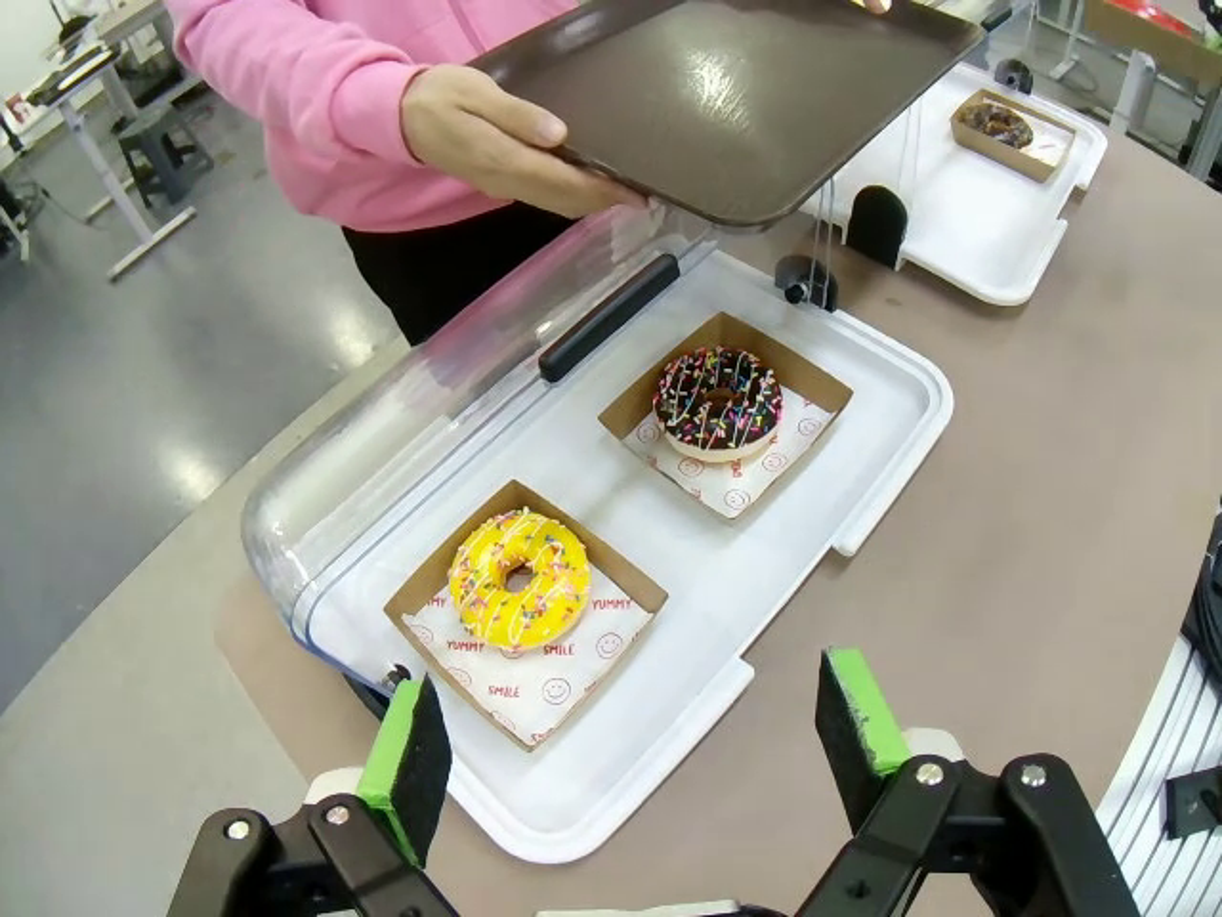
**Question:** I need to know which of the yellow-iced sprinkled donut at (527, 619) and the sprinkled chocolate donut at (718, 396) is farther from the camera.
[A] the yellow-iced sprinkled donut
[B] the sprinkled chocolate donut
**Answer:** B

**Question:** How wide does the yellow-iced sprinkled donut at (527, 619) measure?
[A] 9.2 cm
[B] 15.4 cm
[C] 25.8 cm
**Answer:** A

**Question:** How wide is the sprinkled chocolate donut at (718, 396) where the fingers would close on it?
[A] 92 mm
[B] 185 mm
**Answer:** A

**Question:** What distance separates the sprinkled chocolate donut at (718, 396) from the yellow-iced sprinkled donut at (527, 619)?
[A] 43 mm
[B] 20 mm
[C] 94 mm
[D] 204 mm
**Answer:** D

